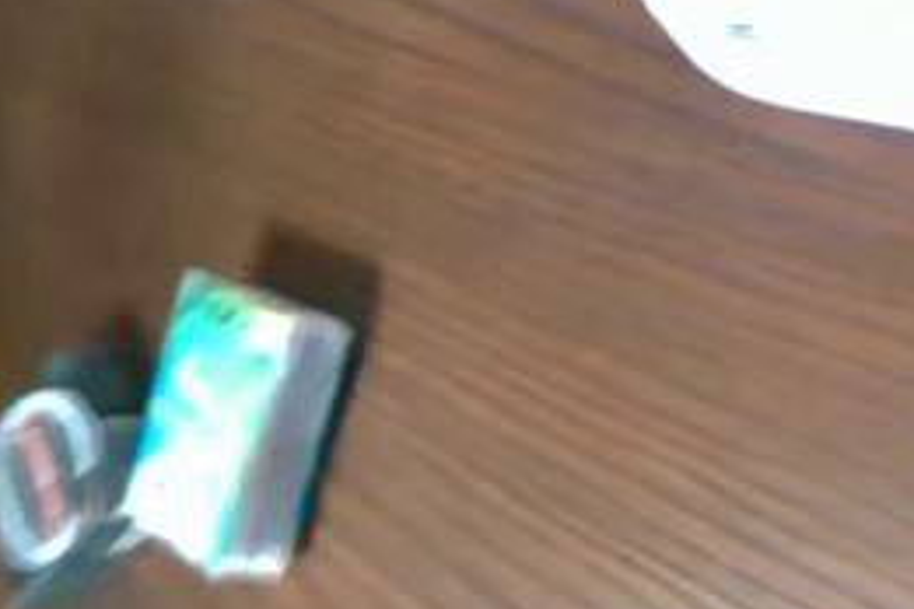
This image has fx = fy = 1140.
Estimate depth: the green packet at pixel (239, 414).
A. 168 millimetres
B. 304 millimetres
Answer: B
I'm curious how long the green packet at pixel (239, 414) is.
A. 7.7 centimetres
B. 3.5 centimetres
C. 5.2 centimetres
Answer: A
